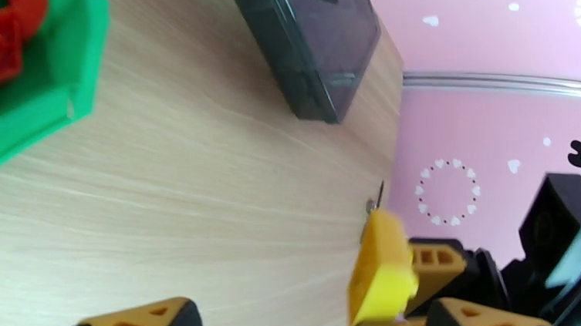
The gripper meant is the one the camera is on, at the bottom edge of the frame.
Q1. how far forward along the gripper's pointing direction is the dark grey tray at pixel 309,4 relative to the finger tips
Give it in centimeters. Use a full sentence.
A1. Depth-wise, along the approach, the dark grey tray at pixel 309,4 lies in front of the fingers by 25.3cm.

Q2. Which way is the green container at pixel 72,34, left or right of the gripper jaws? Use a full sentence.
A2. To line up with the green container at pixel 72,34, the gripper must shift left.

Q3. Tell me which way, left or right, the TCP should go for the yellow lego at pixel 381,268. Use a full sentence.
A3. In this image, the yellow lego at pixel 381,268 sits on the gripper's right.

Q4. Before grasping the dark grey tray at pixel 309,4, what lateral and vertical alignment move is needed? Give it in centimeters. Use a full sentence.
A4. For a straight-on approach to the dark grey tray at pixel 309,4, shift the end effector 0.2cm to the left and 8.4cm up.

